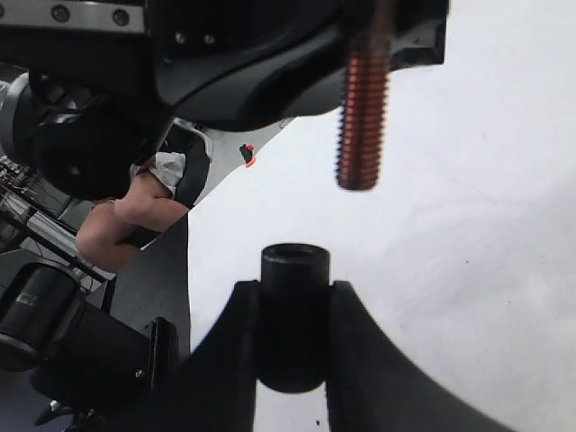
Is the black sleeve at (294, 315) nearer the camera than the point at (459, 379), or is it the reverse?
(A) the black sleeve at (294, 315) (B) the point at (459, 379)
(A) the black sleeve at (294, 315)

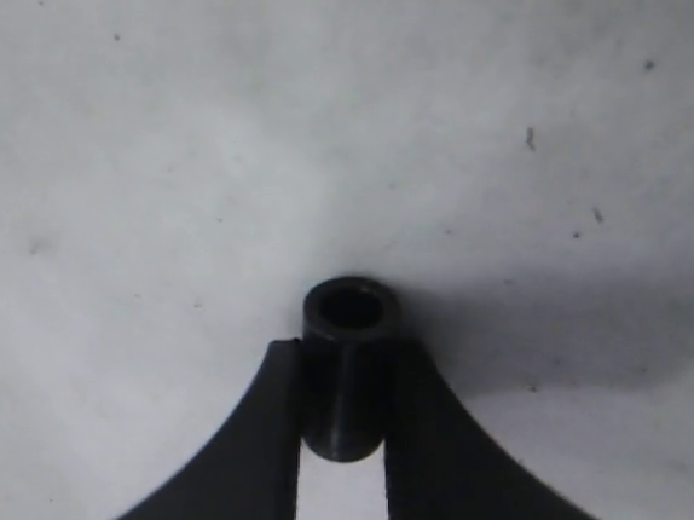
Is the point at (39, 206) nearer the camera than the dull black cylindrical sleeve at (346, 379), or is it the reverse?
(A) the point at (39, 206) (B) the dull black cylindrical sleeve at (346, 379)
(B) the dull black cylindrical sleeve at (346, 379)

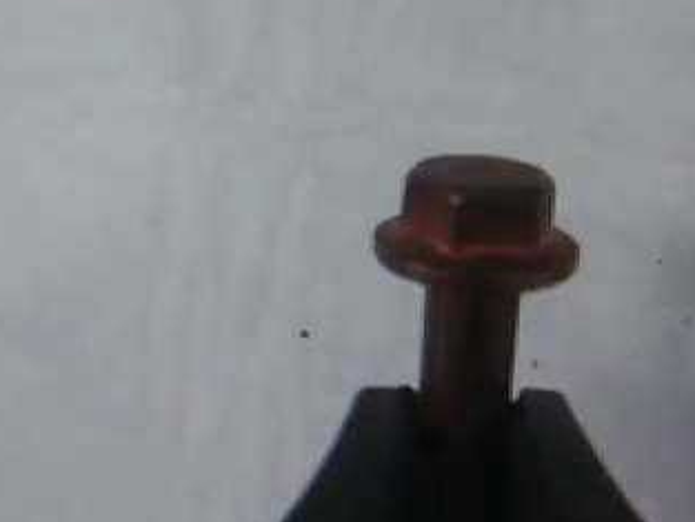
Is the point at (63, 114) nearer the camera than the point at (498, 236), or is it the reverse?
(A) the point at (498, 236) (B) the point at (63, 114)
(A) the point at (498, 236)

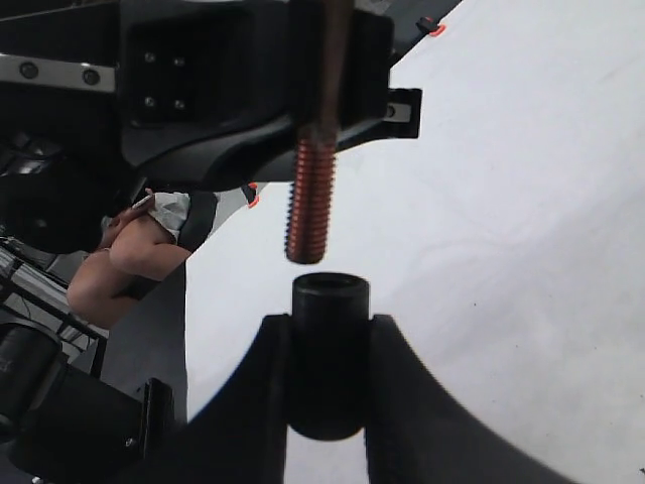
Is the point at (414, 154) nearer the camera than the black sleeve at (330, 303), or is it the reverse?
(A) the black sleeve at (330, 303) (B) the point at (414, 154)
(A) the black sleeve at (330, 303)

